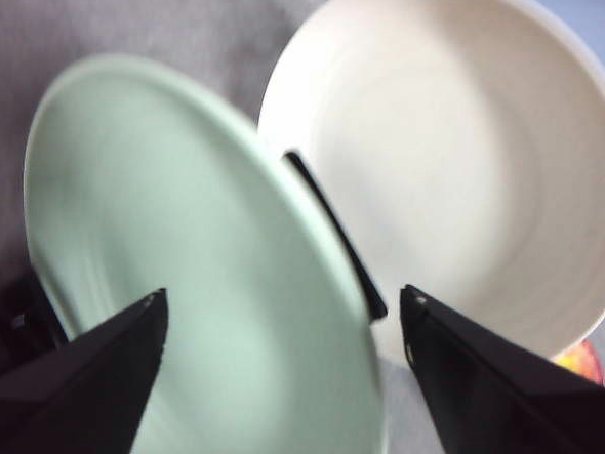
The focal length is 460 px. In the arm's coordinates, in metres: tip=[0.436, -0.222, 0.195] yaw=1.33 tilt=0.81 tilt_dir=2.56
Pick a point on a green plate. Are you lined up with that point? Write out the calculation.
Green plate: pixel (206, 300)
Spot straight below the gripper: (230, 346)
Offset right in the image ≈ -0.010 m
Offset up in the image ≈ 0.018 m
Image right, in the arm's axes = (cos(yaw), sin(yaw)) = (cos(1.33), sin(1.33)) = (0.238, 0.971)
Image up, in the arm's axes = (-sin(yaw), cos(yaw)) = (-0.971, 0.238)
Move = offset right * image right + offset up * image up = -0.010 * (0.238, 0.971) + 0.018 * (-0.971, 0.238) = (-0.020, -0.005) m
Target = tip + move = (0.436, -0.222) + (-0.020, -0.005) = (0.416, -0.227) m
Length of the move = sqrt((-0.020)^2 + (-0.005)^2) = 0.021 m
Lined up (within 0.02 m)? 0.021 >= 0.02, so no
